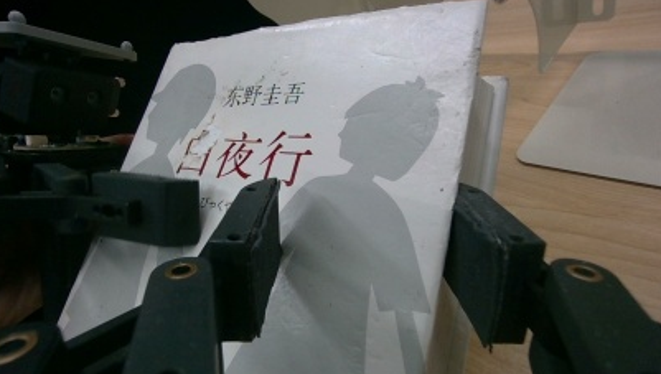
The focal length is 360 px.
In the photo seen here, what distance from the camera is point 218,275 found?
2.77 inches

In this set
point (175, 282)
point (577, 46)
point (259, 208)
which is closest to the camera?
point (175, 282)

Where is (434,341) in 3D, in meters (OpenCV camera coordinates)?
(0.025, 0.037, 0.085)

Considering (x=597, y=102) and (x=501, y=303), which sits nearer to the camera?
(x=501, y=303)

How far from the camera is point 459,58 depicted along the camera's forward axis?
0.101 meters

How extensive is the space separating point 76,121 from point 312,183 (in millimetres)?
156

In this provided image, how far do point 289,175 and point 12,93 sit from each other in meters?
0.145

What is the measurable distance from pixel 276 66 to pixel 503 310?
131mm

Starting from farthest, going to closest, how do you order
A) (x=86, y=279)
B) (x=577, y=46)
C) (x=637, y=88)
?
(x=577, y=46) → (x=637, y=88) → (x=86, y=279)

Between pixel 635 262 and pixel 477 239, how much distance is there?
12.5 centimetres

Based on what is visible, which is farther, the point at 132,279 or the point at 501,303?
the point at 132,279

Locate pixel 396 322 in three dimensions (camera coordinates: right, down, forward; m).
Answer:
(0.016, 0.032, 0.086)

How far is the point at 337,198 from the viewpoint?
0.340ft

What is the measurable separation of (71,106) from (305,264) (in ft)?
0.551

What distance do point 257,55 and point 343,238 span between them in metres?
0.110

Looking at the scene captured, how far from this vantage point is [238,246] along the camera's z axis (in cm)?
6.9

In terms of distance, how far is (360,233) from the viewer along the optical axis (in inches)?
3.76

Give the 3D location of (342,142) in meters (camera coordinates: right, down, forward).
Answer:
(0.004, -0.014, 0.114)

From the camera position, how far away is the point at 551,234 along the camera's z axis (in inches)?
6.91

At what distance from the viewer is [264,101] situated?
6.03 inches

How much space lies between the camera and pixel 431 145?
95mm

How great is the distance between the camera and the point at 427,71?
105 millimetres

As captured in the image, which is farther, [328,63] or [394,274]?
[328,63]
